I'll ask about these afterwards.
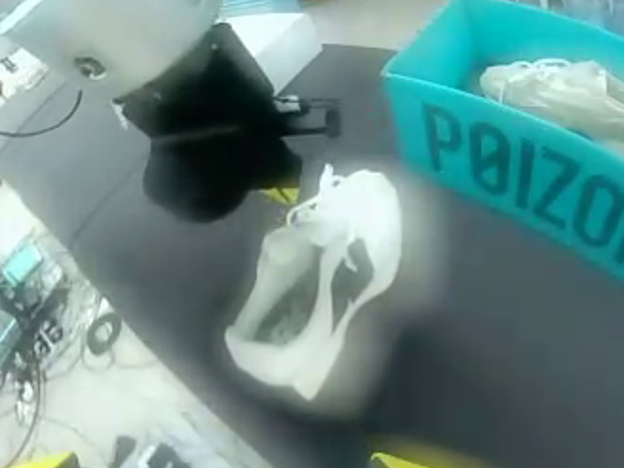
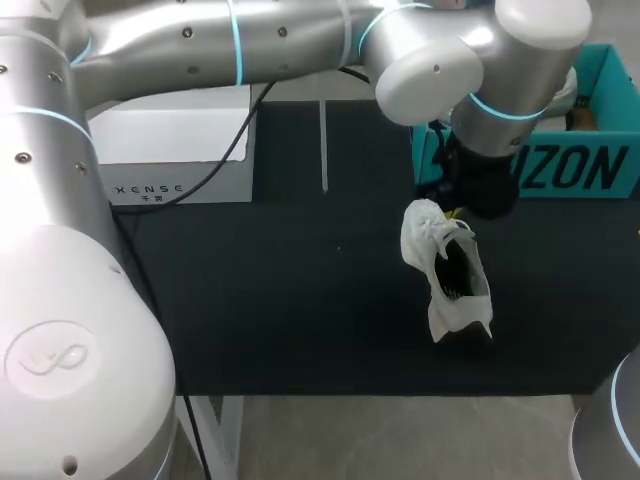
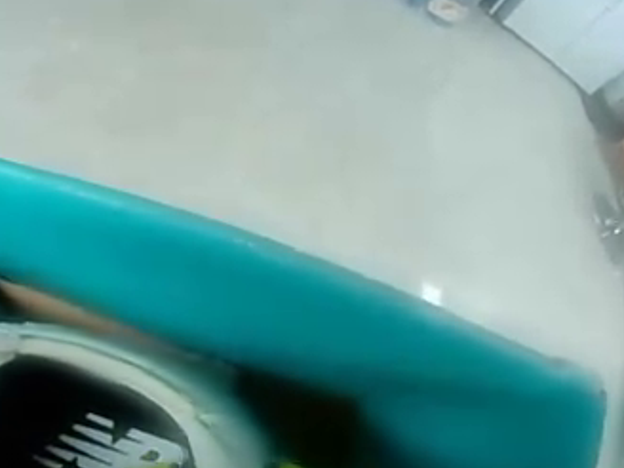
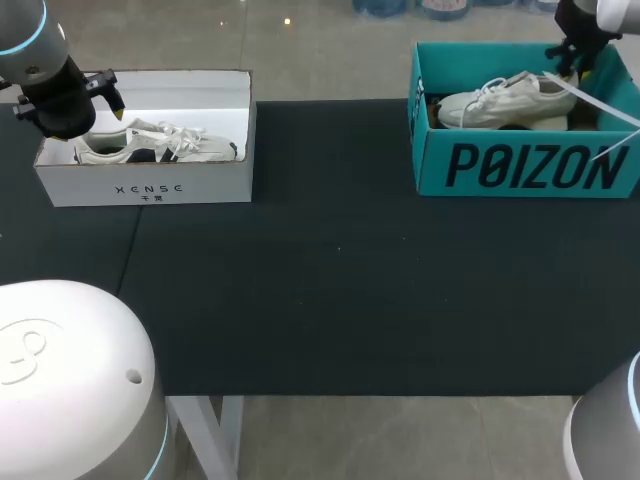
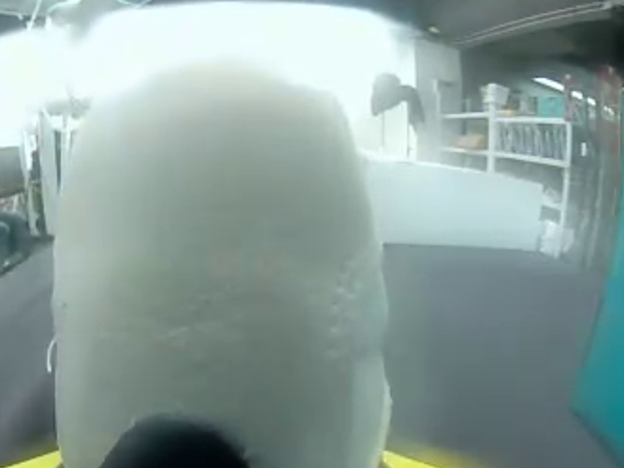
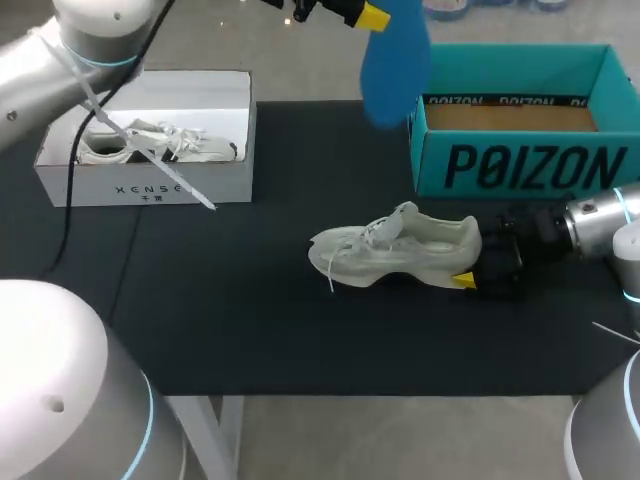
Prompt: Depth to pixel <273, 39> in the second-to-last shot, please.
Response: about 421.4 centimeters

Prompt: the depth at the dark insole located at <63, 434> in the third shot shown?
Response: about 10.7 centimeters

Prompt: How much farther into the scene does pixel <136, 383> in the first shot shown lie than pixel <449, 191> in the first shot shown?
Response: about 85.7 centimeters

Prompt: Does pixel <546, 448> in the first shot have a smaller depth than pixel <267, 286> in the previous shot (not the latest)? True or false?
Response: false

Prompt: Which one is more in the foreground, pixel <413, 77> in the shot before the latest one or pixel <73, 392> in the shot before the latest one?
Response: pixel <73, 392> in the shot before the latest one

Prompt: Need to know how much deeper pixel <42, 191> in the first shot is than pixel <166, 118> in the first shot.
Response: about 71.6 centimeters

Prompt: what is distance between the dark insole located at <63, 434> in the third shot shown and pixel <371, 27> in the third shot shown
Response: about 167.2 centimeters

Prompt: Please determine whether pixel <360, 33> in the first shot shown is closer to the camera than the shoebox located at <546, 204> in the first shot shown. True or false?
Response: false

